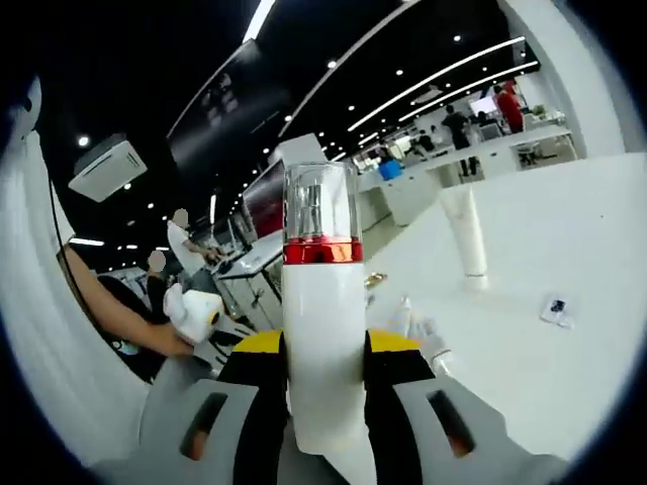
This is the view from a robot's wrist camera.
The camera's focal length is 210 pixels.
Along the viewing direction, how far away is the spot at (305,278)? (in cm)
Approximately 9 centimetres.

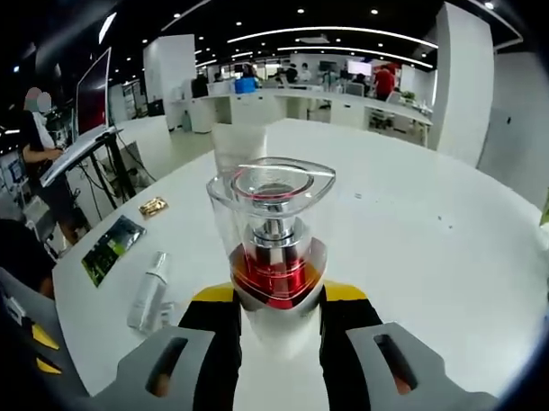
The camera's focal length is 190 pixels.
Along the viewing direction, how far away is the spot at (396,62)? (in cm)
Approximately 343 centimetres.

